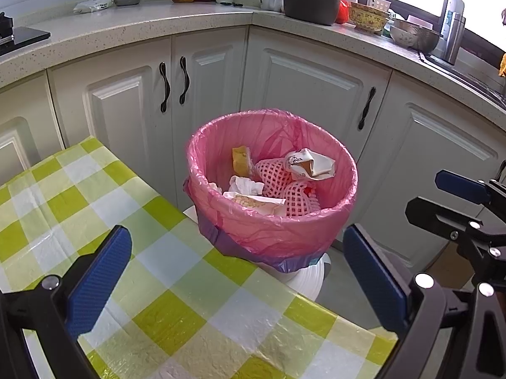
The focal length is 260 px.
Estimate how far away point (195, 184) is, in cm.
29.3
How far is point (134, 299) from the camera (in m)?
0.234
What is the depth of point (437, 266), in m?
0.608
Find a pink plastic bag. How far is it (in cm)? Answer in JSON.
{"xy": [288, 243], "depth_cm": 28.7}
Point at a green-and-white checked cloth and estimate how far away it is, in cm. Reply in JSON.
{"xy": [195, 327], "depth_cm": 22.0}
